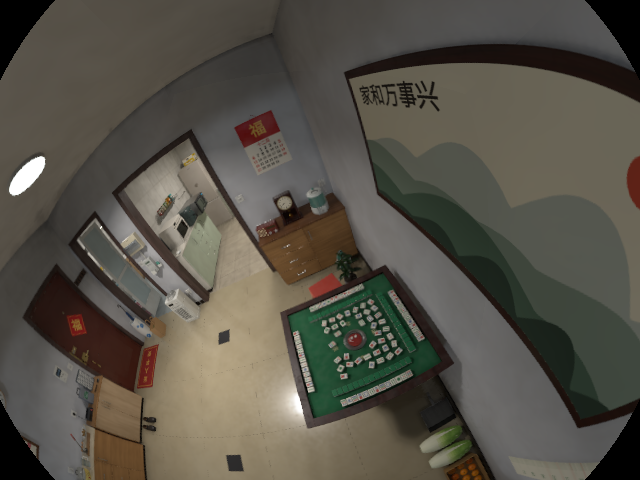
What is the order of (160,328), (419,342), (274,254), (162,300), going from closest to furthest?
(419,342) < (274,254) < (160,328) < (162,300)

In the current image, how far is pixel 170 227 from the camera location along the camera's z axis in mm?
2691

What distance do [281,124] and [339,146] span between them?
0.900 metres

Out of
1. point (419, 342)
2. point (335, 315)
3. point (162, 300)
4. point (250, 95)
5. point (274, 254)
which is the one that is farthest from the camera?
point (162, 300)

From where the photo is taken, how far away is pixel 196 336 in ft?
8.308

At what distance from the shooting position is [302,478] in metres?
0.984

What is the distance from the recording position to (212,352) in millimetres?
2261

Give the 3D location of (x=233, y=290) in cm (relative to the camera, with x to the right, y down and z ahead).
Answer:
(-131.0, 76.5, 302.5)

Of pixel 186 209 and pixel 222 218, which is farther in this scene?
pixel 222 218

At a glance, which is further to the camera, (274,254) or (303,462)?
(274,254)

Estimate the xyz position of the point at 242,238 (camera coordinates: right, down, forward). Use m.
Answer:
(-1.535, -0.030, 4.084)

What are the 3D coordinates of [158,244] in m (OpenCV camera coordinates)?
(-2.164, 0.060, 2.327)

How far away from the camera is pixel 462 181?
0.470 metres

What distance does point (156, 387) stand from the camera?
1.954 m

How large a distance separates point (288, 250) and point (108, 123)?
2.435 metres

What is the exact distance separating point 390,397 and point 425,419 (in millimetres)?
812

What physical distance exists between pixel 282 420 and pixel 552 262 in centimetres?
217.4

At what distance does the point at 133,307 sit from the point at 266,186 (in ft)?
10.870

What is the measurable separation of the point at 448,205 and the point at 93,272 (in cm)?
437.3

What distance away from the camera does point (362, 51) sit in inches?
22.40

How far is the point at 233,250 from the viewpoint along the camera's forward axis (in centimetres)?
386.9

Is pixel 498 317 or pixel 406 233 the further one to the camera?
pixel 406 233

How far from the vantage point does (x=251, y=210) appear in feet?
8.009
